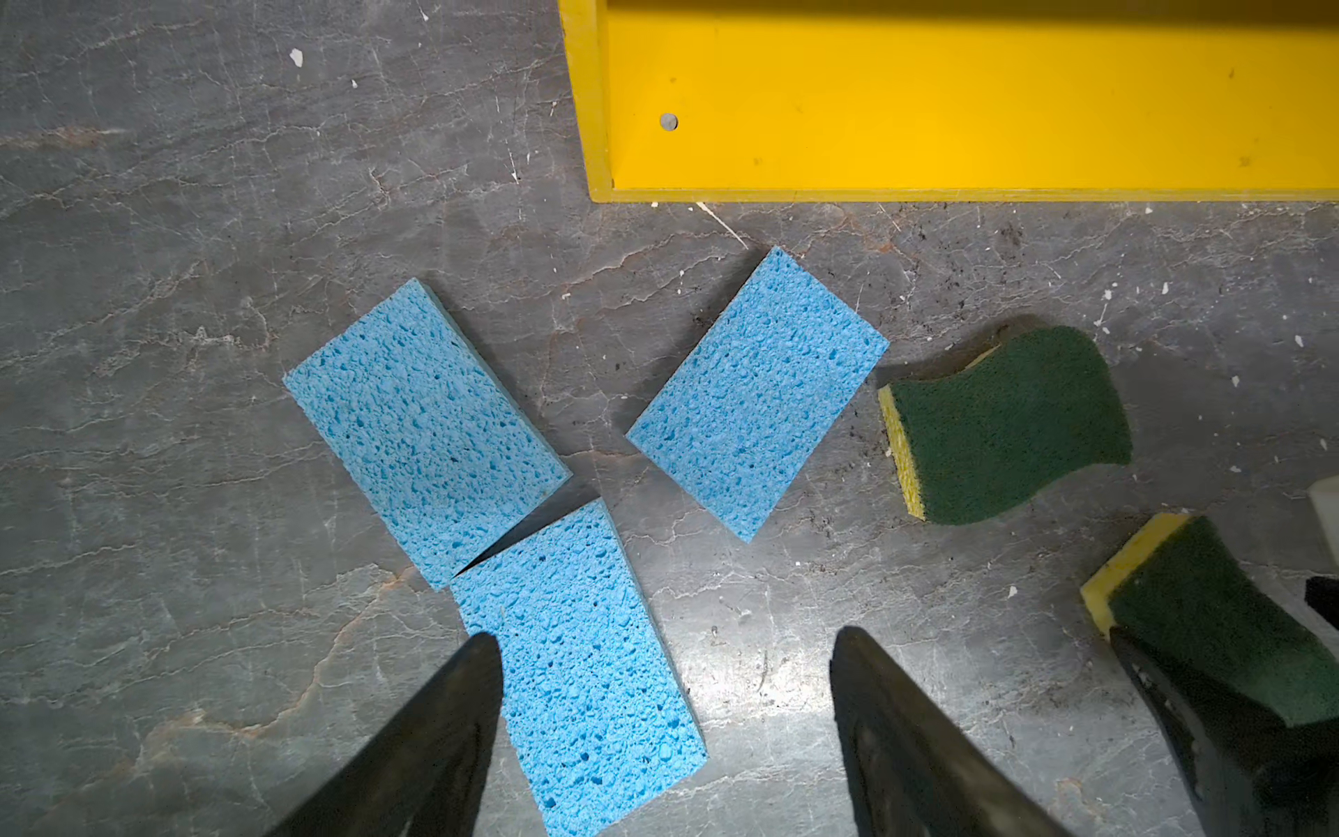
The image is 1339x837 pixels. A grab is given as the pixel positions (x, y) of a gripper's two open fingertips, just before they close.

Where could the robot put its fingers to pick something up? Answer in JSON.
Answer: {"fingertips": [[956, 340], [1023, 513]]}

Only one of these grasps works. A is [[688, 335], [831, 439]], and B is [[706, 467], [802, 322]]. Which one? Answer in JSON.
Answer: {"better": "A", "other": "too_narrow"}

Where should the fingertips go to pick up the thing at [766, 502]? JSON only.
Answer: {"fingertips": [[689, 333], [824, 451]]}

